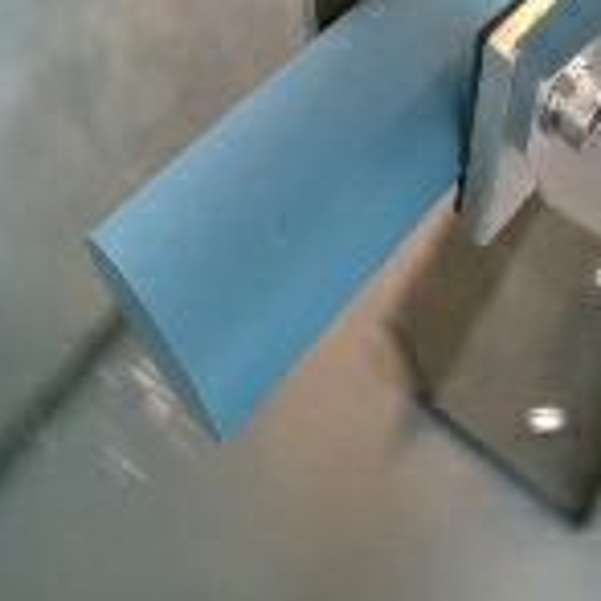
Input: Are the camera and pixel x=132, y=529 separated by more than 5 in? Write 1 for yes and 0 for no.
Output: 1
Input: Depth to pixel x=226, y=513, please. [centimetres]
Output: 29 cm
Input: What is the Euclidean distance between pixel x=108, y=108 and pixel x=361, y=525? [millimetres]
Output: 197 mm
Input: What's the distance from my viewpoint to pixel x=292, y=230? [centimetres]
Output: 12 cm
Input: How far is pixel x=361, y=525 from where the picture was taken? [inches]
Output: 11 in
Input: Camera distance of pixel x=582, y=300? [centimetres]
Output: 32 cm
